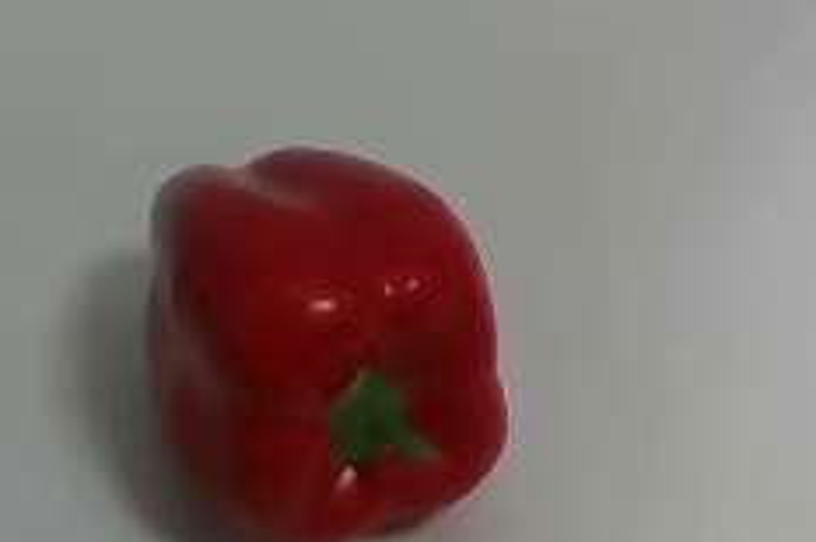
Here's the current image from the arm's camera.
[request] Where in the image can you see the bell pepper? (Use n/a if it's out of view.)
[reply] (320, 347)
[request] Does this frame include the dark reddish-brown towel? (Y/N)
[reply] N
